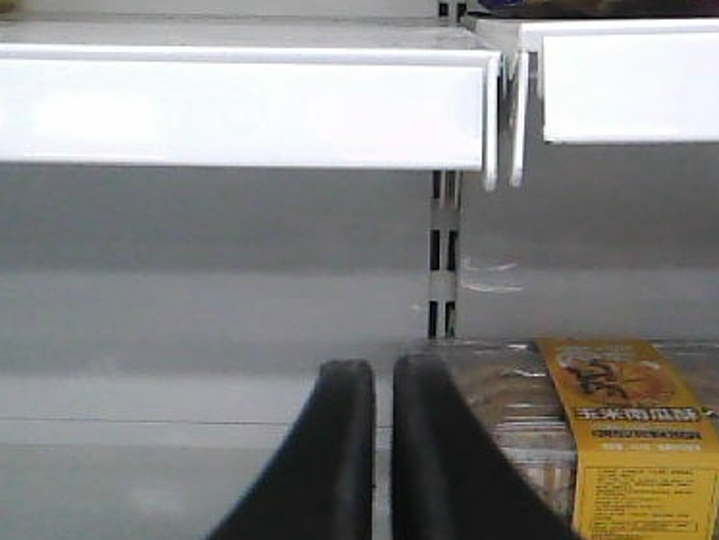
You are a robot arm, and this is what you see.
With depth held fixed, what translation aligns the gripper with the yellow label at <650, 471>?
(A) 5.6 inches right, 9.2 inches up
(B) 5.6 inches left, 9.2 inches down
(C) 5.6 inches left, 9.2 inches up
(D) 5.6 inches right, 9.2 inches down
=> D
Distance the end effector must still advance to come level with the yellow label at <650, 471>?
(A) 22.8 inches
(B) 11.7 inches
=> B
